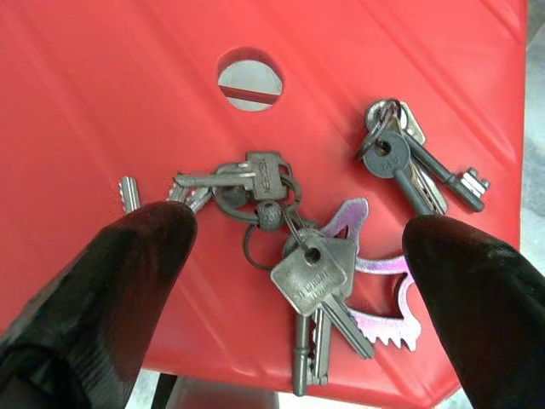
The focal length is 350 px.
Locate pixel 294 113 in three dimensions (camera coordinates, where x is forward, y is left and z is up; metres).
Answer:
(0.146, -0.010, 0.038)

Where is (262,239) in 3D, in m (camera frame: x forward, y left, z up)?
(0.135, 0.003, -0.015)

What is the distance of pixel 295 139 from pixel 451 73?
7.9cm

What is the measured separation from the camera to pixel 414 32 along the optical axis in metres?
0.16

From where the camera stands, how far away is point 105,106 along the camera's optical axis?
14.5cm

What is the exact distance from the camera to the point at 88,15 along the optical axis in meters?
0.15

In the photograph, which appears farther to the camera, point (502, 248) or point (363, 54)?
point (363, 54)

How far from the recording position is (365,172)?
14.2cm

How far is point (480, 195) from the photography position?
14.1 cm

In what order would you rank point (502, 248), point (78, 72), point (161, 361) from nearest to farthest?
point (502, 248) → point (161, 361) → point (78, 72)

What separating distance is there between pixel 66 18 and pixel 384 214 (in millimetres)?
164

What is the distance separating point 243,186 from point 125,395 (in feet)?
0.27

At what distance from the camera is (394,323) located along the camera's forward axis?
129 mm

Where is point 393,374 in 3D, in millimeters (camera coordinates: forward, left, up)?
(128, -47, -65)

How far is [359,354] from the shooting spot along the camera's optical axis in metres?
0.12

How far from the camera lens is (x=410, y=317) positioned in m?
0.13

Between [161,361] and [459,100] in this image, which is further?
[459,100]

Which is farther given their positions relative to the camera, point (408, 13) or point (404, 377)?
point (408, 13)

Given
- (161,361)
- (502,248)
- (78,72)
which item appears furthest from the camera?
(78,72)

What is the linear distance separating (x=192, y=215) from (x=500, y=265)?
76mm

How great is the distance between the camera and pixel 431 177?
0.459ft

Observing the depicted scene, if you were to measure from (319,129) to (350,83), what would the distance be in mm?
26

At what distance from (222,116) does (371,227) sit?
78mm
